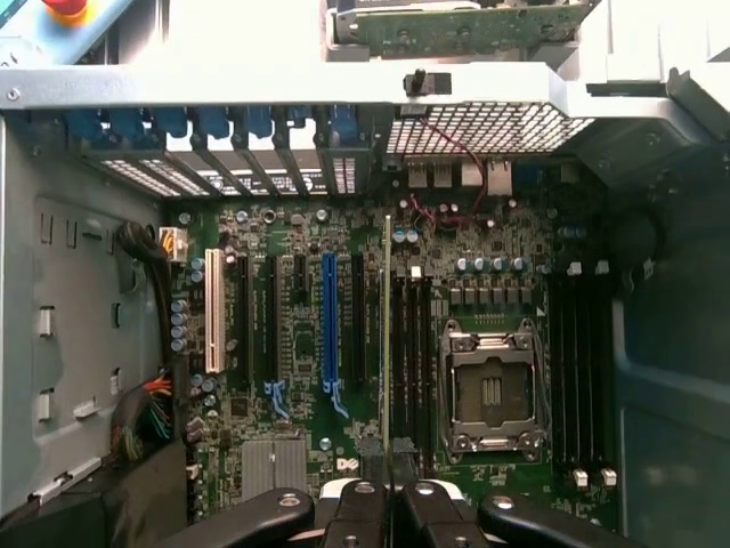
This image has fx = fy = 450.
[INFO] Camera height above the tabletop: 32.8 cm
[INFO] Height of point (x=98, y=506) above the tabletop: 10.9 cm
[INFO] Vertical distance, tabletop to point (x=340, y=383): 0.0 cm
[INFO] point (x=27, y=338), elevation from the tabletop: 13.0 cm
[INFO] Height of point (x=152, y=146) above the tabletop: 11.4 cm
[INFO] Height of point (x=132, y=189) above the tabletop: 4.8 cm
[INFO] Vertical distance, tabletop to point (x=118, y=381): 5.3 cm
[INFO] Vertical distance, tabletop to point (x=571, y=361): 0.0 cm
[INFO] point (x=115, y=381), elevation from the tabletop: 5.4 cm
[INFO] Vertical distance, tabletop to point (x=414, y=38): 4.8 cm
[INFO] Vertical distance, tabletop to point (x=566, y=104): 14.7 cm
